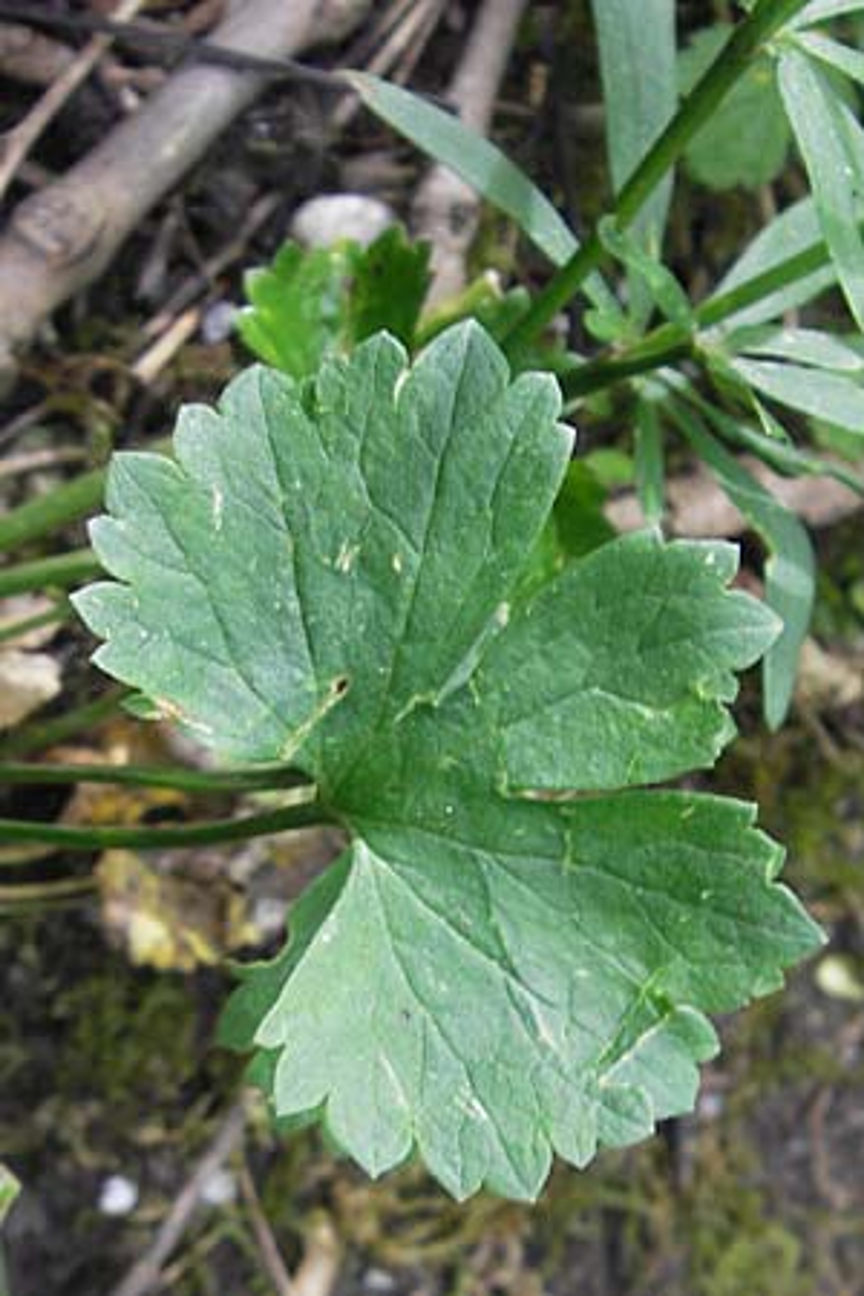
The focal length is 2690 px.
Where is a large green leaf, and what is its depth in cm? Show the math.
Location: (450, 758)
Edges: (286, 378), (614, 1139)
Size in pixels = √((614 − 286)² + (1139 − 378)²) = 829 px
Real size ≈ 5.9 cm
Depth = focal length × real size / size in pixels = 2690 × 5.9 / 829 = 19.1 cm
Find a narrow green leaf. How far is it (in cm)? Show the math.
Location: (779, 563)
Edges: (684, 407), (784, 718)
Size in pixels = √((784 − 684)² + (718 − 407)²) = 327 px
Real size ≈ 2.7 cm
Depth = focal length × real size / size in pixels = 2690 × 2.7 / 327 = 22.2 cm
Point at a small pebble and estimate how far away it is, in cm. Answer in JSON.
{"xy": [341, 220], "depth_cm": 25.0}
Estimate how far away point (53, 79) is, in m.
0.238
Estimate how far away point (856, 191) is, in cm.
19.8
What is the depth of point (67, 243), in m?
0.231
